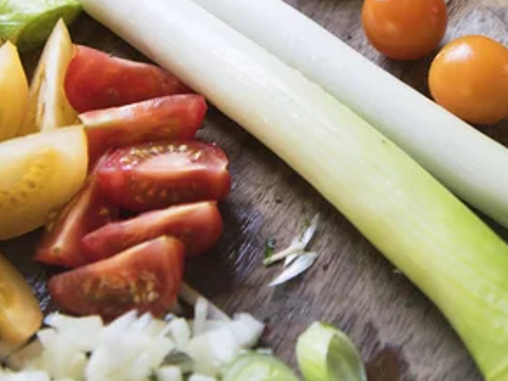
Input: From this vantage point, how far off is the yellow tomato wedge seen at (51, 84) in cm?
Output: around 49.3 centimetres
